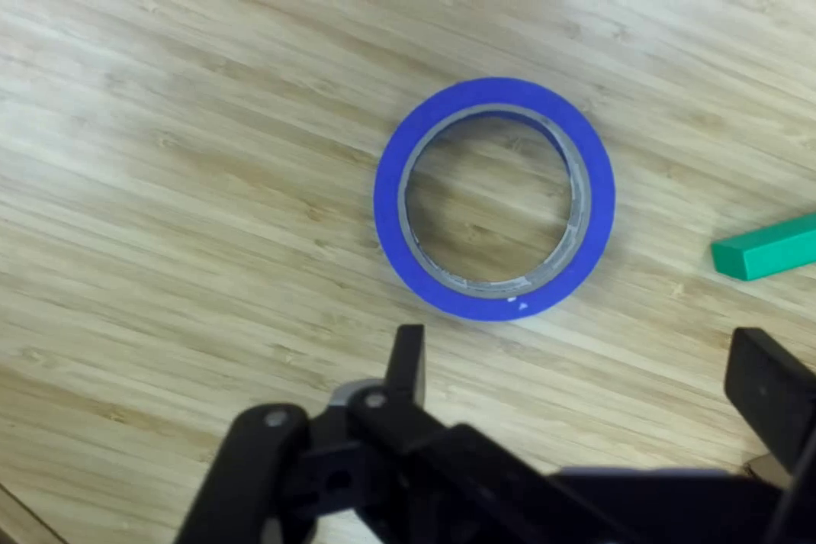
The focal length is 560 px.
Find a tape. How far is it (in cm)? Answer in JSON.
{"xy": [508, 98], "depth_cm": 22.8}
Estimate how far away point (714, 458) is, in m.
0.29
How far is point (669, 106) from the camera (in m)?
0.26
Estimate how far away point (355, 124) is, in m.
0.25
